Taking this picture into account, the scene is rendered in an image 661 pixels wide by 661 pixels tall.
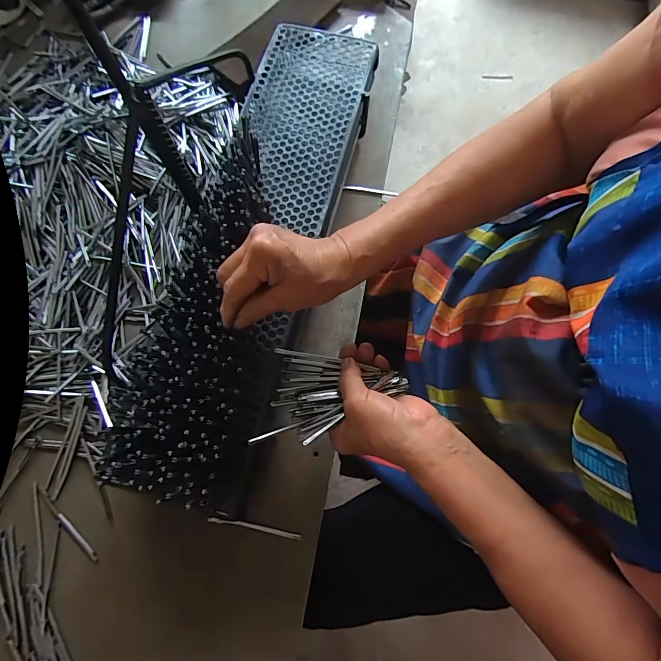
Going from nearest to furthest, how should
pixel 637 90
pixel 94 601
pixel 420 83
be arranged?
1. pixel 637 90
2. pixel 94 601
3. pixel 420 83

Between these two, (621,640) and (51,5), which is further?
(51,5)

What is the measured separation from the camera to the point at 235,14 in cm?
60.6

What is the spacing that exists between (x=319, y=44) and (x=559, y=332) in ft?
1.608

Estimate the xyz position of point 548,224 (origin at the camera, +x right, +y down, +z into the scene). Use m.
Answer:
(0.217, -0.106, 0.373)

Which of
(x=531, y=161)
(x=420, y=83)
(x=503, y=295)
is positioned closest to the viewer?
(x=531, y=161)

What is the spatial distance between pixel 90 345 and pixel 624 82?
555 mm

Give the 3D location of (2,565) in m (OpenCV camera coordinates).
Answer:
(-0.351, 0.252, 0.402)

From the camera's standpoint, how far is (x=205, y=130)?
1.785 feet

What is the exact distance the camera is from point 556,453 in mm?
276

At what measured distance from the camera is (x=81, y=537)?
1.364 ft

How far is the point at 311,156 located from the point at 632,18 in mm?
1603

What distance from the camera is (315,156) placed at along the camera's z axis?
1.527 feet

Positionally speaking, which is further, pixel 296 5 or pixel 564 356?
pixel 296 5

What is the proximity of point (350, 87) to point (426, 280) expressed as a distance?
0.270 meters

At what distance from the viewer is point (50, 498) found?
0.425 meters

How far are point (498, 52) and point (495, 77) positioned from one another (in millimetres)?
99

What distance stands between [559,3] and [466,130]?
2.305 feet

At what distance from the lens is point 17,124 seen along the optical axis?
0.501 meters

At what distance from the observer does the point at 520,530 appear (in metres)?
0.272

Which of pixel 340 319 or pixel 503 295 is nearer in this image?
pixel 503 295

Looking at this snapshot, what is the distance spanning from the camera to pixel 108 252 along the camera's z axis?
48.9 centimetres

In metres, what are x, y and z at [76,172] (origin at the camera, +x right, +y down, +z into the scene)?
(-0.341, -0.213, 0.504)
